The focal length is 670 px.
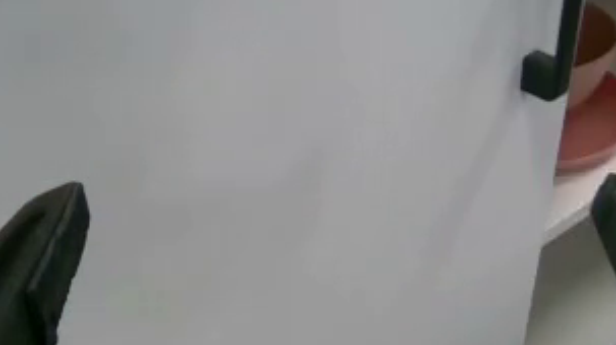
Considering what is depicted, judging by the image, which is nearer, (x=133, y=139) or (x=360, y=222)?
(x=133, y=139)

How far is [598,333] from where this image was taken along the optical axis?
740 millimetres

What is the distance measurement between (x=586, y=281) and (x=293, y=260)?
0.610m

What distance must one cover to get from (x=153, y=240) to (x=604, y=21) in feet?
1.565

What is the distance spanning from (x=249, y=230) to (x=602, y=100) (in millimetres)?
426

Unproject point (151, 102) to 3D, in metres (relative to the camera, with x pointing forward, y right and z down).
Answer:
(0.215, -0.049, -0.021)

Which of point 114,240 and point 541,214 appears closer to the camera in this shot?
point 114,240

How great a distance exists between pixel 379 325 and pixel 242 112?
0.547 ft

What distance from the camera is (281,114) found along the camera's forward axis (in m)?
0.246

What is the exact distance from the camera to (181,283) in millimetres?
258

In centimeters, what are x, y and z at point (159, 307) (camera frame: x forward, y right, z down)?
(25.7, -5.8, 5.3)

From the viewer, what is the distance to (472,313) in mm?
418

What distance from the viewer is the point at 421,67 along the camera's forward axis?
27.5cm

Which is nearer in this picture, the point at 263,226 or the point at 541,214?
the point at 263,226

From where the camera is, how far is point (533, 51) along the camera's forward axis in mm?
315

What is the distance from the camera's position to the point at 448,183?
12.77 inches

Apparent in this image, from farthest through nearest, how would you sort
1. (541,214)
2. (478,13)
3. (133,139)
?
(541,214) > (478,13) > (133,139)

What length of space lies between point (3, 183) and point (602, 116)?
500 mm

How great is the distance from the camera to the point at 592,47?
574 millimetres

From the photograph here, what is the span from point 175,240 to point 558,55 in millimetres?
200

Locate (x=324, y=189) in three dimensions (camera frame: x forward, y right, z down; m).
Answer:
(0.277, 0.007, 0.008)

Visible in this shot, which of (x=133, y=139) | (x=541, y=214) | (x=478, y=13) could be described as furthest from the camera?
(x=541, y=214)

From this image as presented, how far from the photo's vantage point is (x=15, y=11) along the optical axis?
180mm
